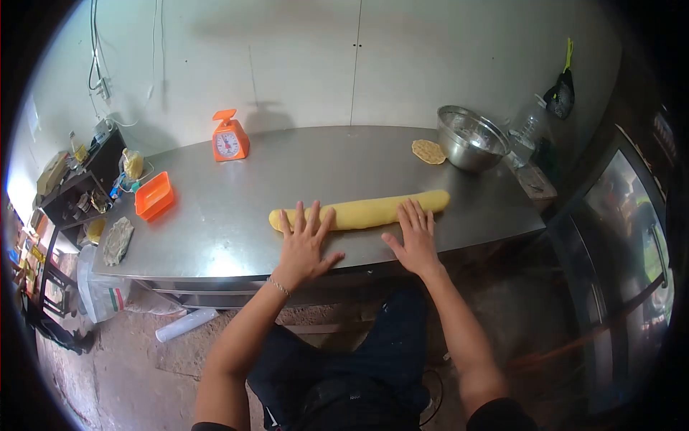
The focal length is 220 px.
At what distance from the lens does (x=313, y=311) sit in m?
1.12

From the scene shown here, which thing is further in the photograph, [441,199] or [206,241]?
[441,199]

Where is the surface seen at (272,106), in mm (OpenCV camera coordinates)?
(-262, -393, 691)

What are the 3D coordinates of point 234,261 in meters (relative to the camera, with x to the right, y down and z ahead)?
(-0.267, 0.110, 0.478)

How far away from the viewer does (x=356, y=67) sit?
653 millimetres

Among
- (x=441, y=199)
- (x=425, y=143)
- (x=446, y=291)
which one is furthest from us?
(x=425, y=143)

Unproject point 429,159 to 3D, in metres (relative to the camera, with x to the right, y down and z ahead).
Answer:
(0.313, -0.213, 0.761)

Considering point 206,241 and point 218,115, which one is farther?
point 218,115

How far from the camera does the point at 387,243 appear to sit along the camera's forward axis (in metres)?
0.50

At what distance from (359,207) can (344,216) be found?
0.04m

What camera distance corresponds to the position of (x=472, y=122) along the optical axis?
769 millimetres

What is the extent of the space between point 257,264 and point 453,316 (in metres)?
0.46

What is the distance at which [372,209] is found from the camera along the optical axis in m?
0.54

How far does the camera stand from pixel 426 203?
558mm

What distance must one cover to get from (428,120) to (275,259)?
76.2 centimetres

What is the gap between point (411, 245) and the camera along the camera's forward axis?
1.599ft

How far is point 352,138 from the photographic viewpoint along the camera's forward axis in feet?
2.59

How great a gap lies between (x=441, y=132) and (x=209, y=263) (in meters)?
0.82

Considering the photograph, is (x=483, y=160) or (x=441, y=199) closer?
(x=441, y=199)

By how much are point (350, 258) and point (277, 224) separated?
189 mm

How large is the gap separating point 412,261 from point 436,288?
0.275ft

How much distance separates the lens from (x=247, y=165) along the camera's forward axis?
0.68m

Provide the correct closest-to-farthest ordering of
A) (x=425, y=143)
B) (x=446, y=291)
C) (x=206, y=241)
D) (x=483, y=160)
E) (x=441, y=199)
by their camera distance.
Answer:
(x=446, y=291) < (x=206, y=241) < (x=441, y=199) < (x=483, y=160) < (x=425, y=143)
